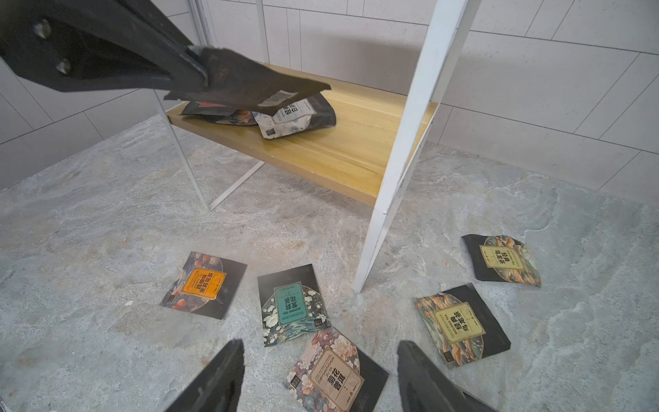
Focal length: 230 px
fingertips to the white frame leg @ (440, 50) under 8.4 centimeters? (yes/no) No
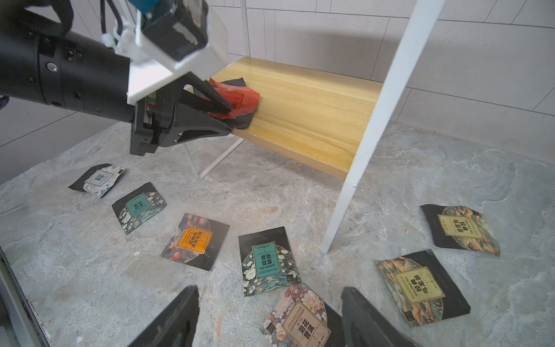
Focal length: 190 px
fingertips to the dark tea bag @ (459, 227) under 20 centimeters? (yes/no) No
